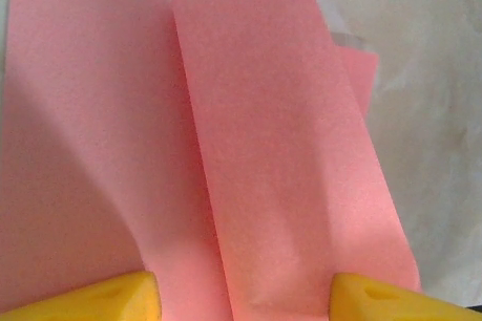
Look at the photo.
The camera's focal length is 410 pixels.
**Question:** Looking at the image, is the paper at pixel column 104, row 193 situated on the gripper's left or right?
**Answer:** Left

